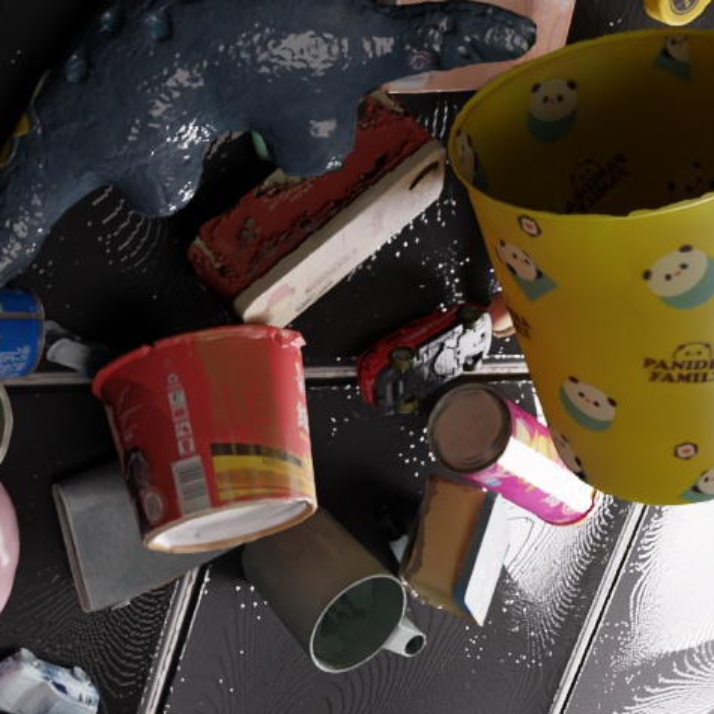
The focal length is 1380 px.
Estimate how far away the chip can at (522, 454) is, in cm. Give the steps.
Opposite edges: (434, 406), (592, 511)
Physical size across the view ≈ 15.1 cm
Apparent size = √((592 - 434)² + (511 - 406)²) = 190 px
Depth = focal length · physical size / apparent size = 1380 · 15.1 / 190 = 109.7 cm
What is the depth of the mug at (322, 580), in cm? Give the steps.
Opposite edges: (305, 519), (410, 656)
Physical size across the view ≈ 13.0 cm
Apparent size = √((410 - 305)² + (656 - 519)²) = 173 px
Depth = focal length · physical size / apparent size = 1380 · 13.0 / 173 = 103.7 cm
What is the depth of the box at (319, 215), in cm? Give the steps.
Opposite edges: (218, 298), (425, 129)
Physical size across the view ≈ 17.1 cm
Apparent size = √((425 - 218)² + (298 - 129)²) = 267 px
Depth = focal length · physical size / apparent size = 1380 · 17.1 / 267 = 88.4 cm
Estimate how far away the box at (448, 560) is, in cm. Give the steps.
Opposite edges: (477, 488), (437, 608)
Physical size across the view ≈ 9.8 cm
Apparent size = √((477 - 437)² + (608 - 488)²) = 126 px
Depth = focal length · physical size / apparent size = 1380 · 9.8 / 126 = 107.3 cm
